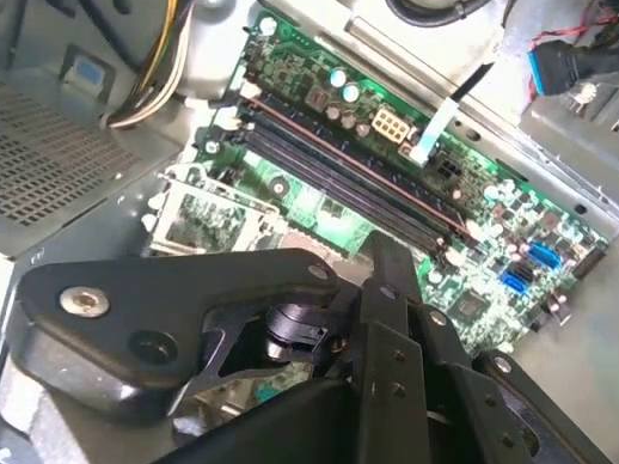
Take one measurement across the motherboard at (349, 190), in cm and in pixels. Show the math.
Physical size ≈ 24.1 cm
Endpoints: (212, 123), (568, 298)
Size in pixels = √((568 - 212)² + (298 - 123)²) = 397 px
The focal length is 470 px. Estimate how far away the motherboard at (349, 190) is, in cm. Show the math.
Depth = focal length × physical size / size in pixels = 470 × 24.1 / 397 = 28.5 cm
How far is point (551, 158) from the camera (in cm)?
23.1
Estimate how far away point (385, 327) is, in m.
0.102
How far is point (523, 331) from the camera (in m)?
0.328
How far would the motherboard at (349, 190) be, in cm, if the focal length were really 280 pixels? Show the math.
Depth = focal length × physical size / size in pixels = 280 × 24.1 / 397 = 17.0 cm
